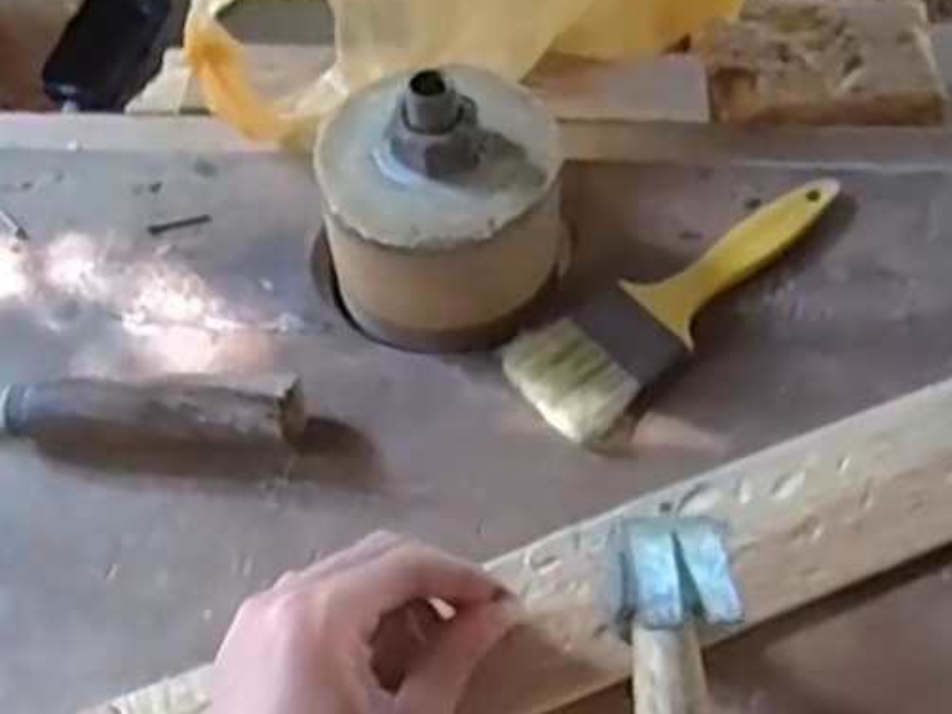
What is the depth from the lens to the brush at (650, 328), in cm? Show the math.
Edges: (564, 436), (831, 178)
True size across the line of sight: about 16.4 cm
Size in pixels = sqrt((831 - 564)^2 + (436 - 178)^2) = 371 px
Focal length: about 1180 px
Distance = focal length * true size / size in pixels = 1180 * 16.4 / 371 = 52.2 cm
